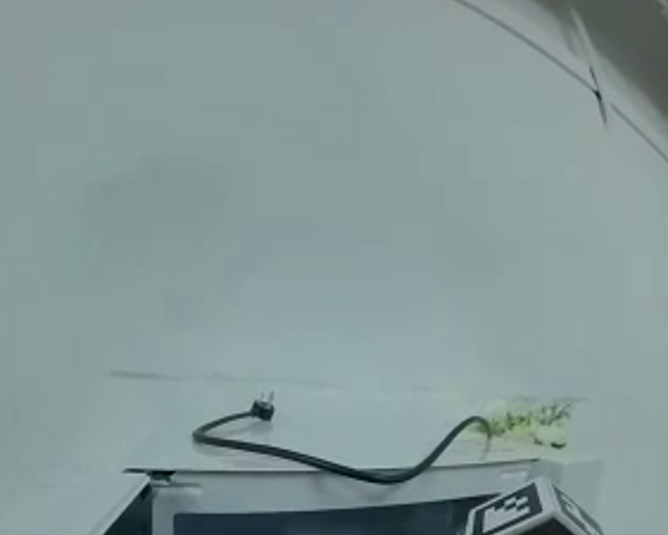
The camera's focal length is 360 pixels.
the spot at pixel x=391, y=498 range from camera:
231mm
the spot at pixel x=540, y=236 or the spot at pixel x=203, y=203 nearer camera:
the spot at pixel x=203, y=203
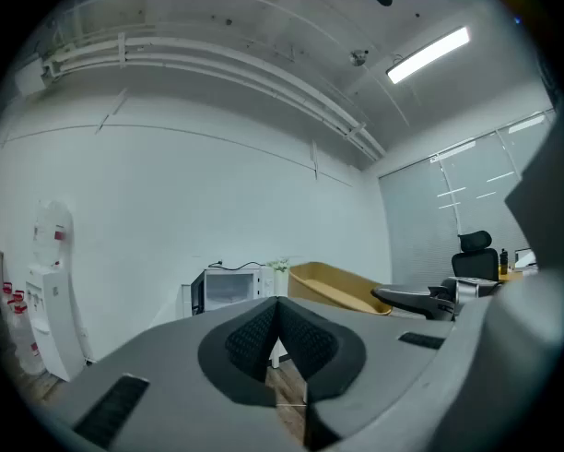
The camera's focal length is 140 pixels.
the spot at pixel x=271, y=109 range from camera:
1745mm
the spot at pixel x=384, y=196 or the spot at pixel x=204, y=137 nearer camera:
the spot at pixel x=204, y=137
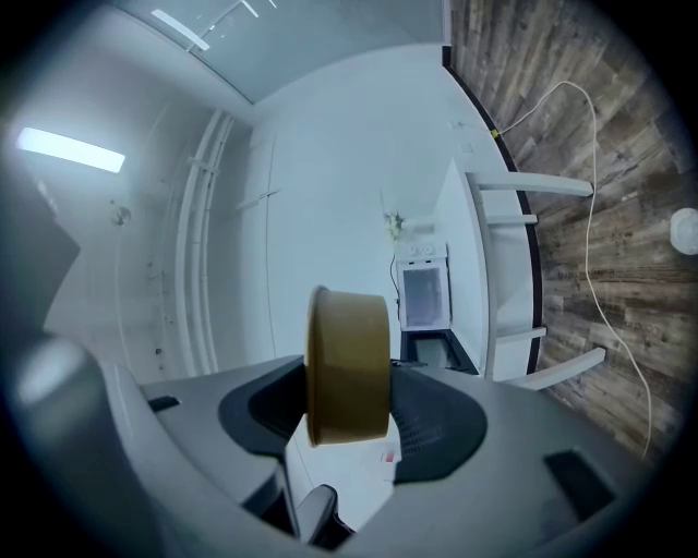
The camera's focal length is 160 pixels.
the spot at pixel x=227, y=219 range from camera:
1853mm
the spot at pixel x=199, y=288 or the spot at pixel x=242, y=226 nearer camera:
the spot at pixel x=199, y=288
